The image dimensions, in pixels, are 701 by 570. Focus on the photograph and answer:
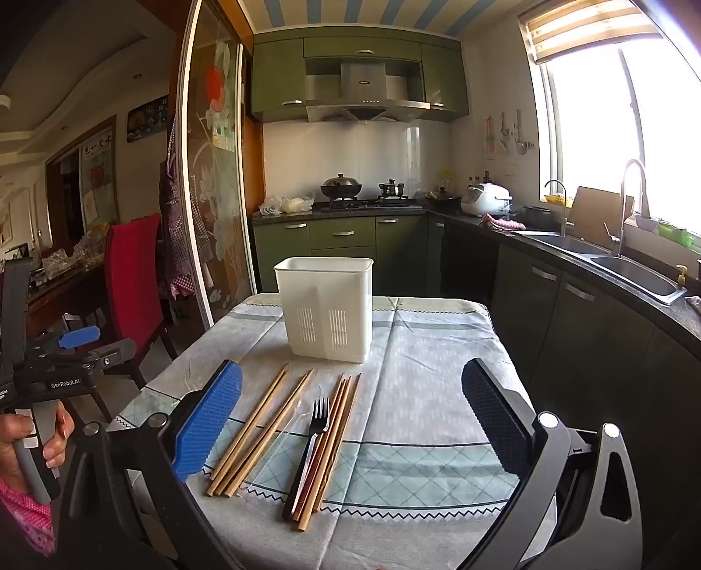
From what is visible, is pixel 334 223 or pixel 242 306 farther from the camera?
pixel 334 223

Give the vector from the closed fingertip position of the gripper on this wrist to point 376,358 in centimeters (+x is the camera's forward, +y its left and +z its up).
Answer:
(30.7, -4.6, -7.8)

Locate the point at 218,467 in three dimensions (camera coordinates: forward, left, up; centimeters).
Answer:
(23.2, 14.7, -20.3)

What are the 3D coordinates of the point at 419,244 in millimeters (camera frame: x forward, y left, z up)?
(1951, -529, 340)

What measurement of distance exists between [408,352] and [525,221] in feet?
4.35

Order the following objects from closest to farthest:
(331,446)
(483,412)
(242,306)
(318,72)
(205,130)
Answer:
1. (483,412)
2. (331,446)
3. (242,306)
4. (205,130)
5. (318,72)

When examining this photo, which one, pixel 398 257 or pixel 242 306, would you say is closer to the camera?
pixel 242 306

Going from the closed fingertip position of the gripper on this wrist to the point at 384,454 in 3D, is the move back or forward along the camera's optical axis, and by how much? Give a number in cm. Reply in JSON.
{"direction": "forward", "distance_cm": 13.3}

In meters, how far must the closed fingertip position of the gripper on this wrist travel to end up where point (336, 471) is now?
0.20

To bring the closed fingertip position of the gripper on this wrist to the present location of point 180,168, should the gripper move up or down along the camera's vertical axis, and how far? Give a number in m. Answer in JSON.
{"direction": "up", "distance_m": 0.503}

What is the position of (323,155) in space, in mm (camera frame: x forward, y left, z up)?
(2159, 212, 1175)

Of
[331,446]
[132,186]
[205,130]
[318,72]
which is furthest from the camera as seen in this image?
[132,186]

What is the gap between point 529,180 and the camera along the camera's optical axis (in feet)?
4.50

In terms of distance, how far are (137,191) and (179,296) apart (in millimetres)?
1759

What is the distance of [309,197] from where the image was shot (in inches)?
81.80

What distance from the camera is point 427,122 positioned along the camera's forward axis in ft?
6.88

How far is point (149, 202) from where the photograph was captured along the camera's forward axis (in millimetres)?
2130

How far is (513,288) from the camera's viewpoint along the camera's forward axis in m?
0.97

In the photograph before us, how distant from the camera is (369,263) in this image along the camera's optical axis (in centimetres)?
40.8

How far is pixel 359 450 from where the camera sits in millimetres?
271

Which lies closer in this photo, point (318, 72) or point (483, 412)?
point (483, 412)

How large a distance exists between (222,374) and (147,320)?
134.6 cm

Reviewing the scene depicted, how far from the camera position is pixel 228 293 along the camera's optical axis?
1373 millimetres

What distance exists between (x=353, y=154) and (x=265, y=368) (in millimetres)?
2203

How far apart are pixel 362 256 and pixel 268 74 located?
64.56 inches

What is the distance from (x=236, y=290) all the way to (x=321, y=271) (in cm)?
130.7

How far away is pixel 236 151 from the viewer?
4.913 ft
